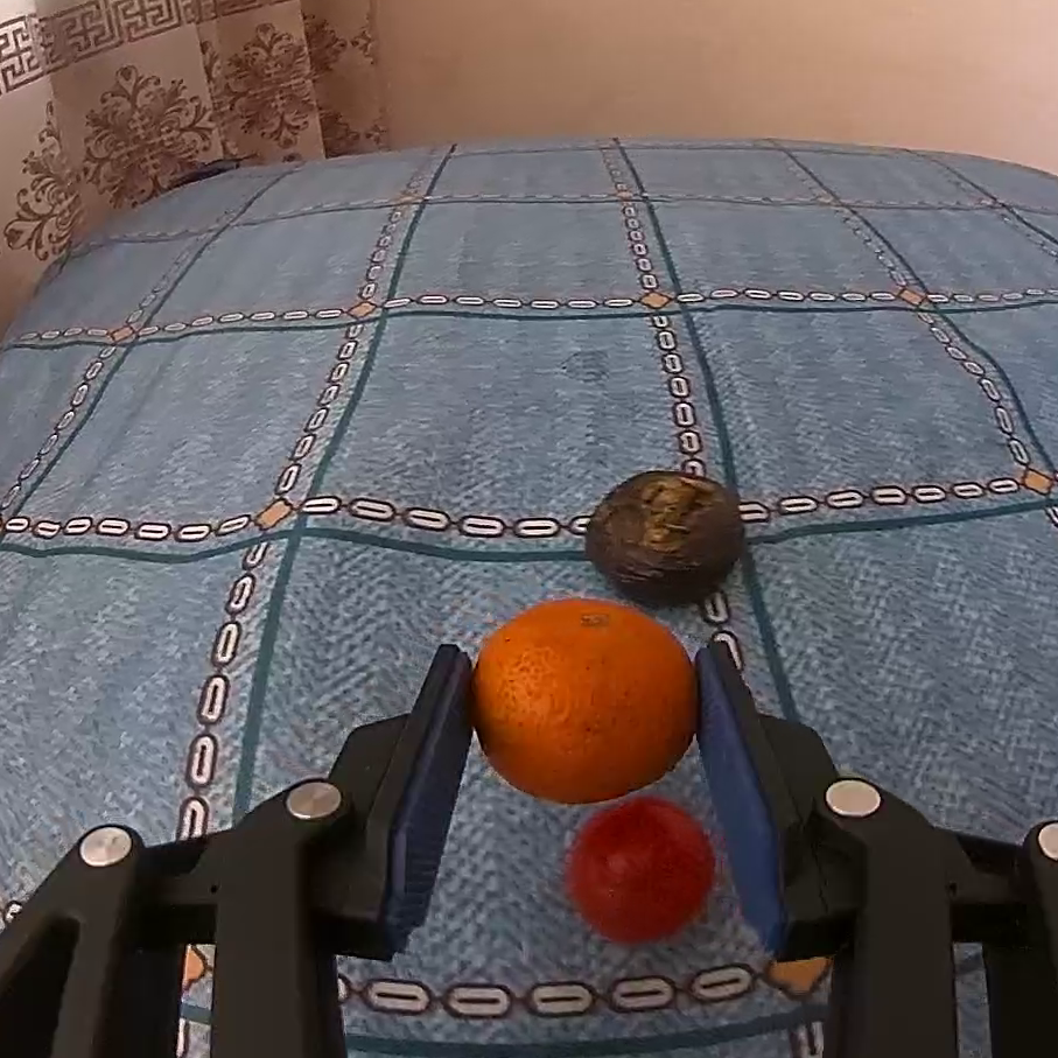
If objects in the photo were listed from top to bottom, which of the dark wrinkled fruit located at (664,538) or the orange located at (587,707) would come later?

the orange

Adding atmospheric haze in post, where far objects fade toward gray, which of the orange located at (587,707) or the dark wrinkled fruit located at (664,538) would keep more of its original color?

the orange

Scanning the photo from top to bottom, do you reach the orange located at (587,707) after the dark wrinkled fruit located at (664,538)?

yes

If the camera focused exactly on the dark wrinkled fruit located at (664,538), would the orange located at (587,707) be blurred because it lies in front of the focus or behind the focus?

in front of the focus

